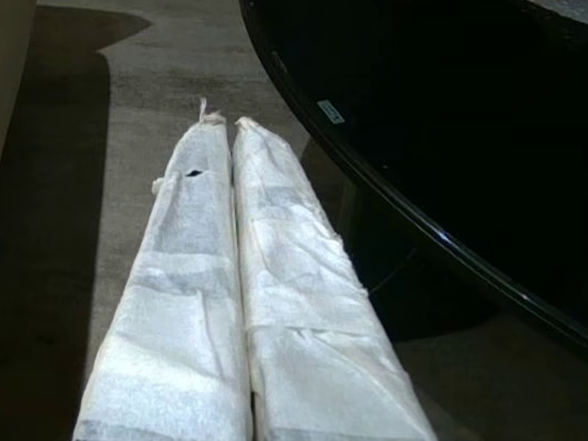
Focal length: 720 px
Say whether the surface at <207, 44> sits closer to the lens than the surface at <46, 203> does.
nope
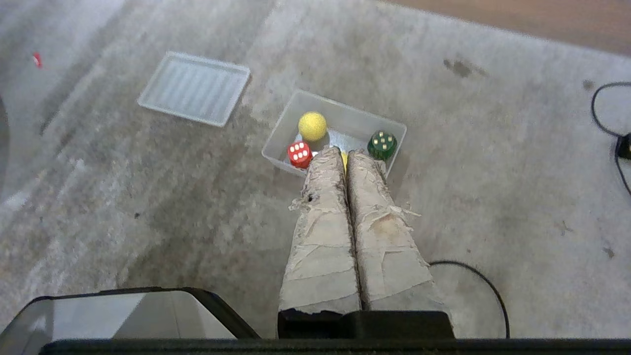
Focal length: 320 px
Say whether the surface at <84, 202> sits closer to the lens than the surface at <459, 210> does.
nope
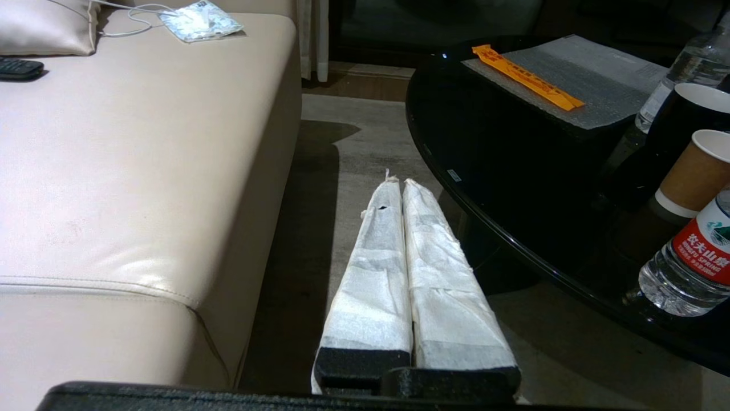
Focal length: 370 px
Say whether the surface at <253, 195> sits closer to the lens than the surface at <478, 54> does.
yep
